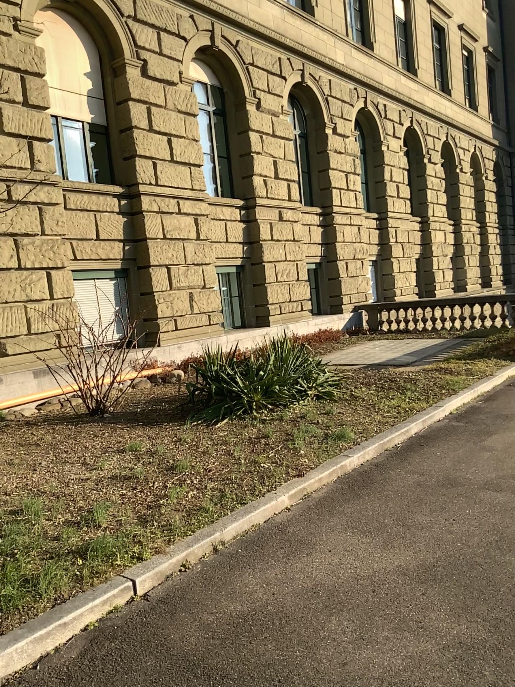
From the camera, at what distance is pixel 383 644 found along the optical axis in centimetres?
253

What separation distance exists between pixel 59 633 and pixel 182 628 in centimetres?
58

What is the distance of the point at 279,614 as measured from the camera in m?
2.81

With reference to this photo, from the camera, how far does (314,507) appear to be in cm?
412

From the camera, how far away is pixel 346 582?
3.05 metres

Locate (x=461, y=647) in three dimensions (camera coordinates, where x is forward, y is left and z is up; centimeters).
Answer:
(246, -89, -134)

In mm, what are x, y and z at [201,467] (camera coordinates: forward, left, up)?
(4789, 464, -1101)

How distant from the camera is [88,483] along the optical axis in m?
4.51

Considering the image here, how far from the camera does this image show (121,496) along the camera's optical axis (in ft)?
13.9

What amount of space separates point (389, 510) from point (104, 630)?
6.74ft

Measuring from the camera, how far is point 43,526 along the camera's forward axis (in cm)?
369

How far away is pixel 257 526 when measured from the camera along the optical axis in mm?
3852

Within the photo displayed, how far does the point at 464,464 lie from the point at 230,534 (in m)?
2.18

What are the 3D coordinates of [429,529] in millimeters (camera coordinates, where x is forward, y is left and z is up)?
(3605, -1094, -1219)

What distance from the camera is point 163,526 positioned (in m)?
3.74
